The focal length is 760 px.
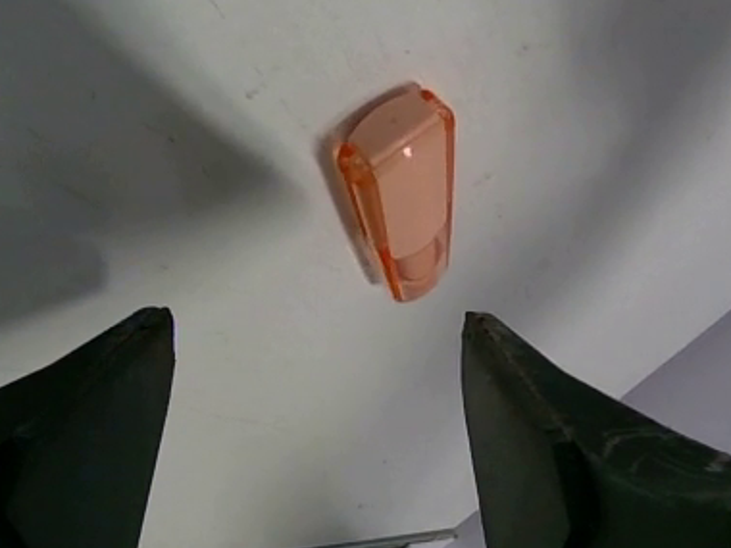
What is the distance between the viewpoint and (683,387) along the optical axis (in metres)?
0.821

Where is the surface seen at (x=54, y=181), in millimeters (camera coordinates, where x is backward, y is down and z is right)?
(-124, -16, -52)

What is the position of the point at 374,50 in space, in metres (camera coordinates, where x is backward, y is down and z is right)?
(-0.147, -0.044, 0.002)

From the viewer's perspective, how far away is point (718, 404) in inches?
31.71

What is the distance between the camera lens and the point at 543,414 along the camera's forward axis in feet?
0.303

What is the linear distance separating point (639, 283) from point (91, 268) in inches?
14.40

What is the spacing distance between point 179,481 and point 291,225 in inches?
4.93

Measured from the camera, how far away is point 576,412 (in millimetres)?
93

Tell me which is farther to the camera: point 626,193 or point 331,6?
point 626,193

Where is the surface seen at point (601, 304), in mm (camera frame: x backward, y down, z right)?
(-427, 17, 131)

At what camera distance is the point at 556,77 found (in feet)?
0.648

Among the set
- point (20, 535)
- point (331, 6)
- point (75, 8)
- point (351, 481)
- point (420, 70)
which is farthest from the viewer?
point (351, 481)

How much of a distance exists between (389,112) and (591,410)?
0.276 feet

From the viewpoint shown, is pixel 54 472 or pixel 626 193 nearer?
pixel 54 472

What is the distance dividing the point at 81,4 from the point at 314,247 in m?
0.098

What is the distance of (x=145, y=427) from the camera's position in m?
0.131

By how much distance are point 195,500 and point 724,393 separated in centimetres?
68.3

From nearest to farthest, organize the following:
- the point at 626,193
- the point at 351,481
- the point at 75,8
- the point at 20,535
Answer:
the point at 20,535
the point at 75,8
the point at 626,193
the point at 351,481

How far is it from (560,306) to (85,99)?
0.302 metres

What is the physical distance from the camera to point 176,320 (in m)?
0.180

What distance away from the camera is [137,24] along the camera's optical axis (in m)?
0.110

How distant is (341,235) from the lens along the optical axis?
196mm

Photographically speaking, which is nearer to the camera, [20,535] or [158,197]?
[20,535]
